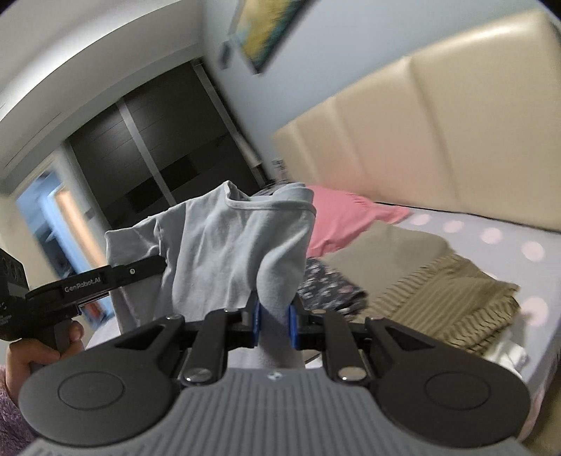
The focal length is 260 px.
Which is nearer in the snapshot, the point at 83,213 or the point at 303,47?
the point at 303,47

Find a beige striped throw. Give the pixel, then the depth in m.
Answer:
[445,298], 0.352 m

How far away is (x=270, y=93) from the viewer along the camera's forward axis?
1.650 meters

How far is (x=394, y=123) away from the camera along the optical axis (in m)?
0.789

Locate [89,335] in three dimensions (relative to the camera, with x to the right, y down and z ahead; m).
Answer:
(-1.864, 0.971, 2.032)

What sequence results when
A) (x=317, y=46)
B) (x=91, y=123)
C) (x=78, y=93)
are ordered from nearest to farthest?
(x=317, y=46) < (x=78, y=93) < (x=91, y=123)

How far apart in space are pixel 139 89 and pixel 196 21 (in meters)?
0.909

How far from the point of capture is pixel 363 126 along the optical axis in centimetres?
94.0

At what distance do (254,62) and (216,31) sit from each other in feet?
2.254

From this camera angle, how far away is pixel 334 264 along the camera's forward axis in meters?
0.723

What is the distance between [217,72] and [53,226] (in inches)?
116.51

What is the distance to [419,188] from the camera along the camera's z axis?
2.804 ft

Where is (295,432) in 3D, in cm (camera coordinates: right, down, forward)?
(0.4, 3.7, 4.0)

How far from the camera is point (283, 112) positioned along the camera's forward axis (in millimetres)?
1639

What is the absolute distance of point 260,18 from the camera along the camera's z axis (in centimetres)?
111.8

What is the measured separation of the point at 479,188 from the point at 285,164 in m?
1.414

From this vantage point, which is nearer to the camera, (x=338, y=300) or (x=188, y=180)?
(x=338, y=300)

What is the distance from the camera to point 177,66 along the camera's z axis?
224.4 centimetres

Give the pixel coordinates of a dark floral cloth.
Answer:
(329, 284)
